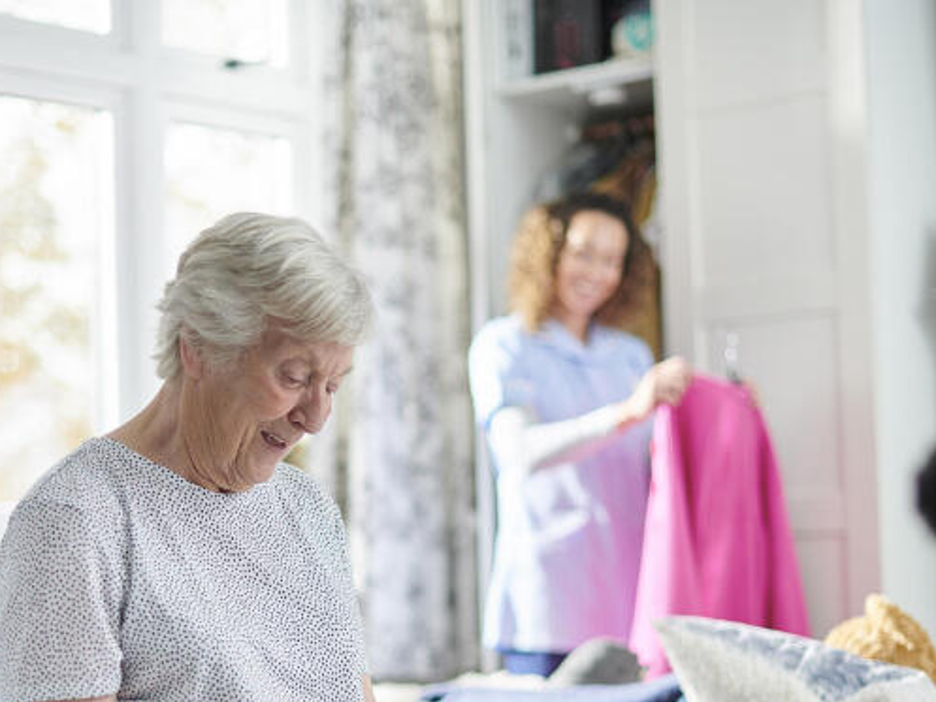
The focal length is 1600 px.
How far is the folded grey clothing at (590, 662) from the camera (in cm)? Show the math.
Endpoints: (550, 674), (645, 674)
Physical size ~ 17.7 cm
Size in pixels = 645 - 550 = 95 px
Distance from the camera = focal length * physical size / size in pixels = 1600 * 17.7 / 95 = 298.1 cm
